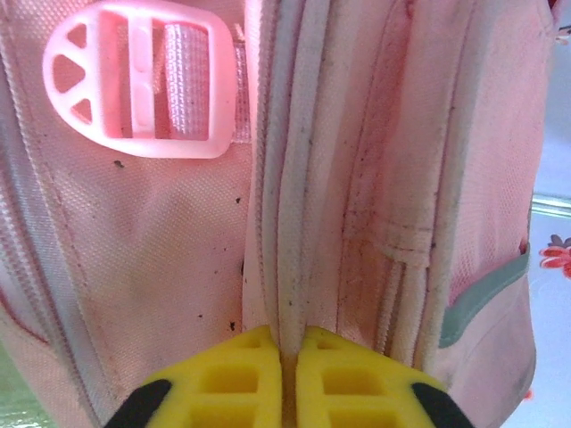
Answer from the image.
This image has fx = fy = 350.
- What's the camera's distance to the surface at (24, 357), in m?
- about 0.095 meters
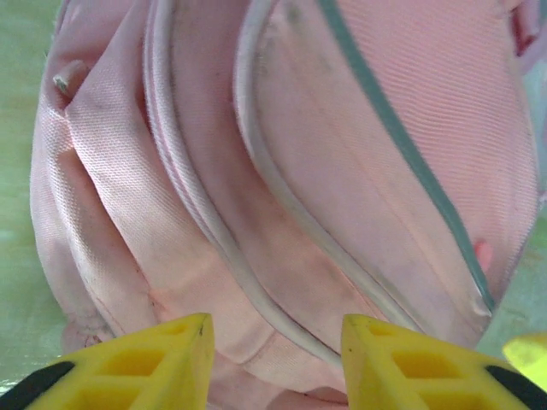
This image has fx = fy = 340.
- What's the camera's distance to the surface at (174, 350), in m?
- about 0.070 meters
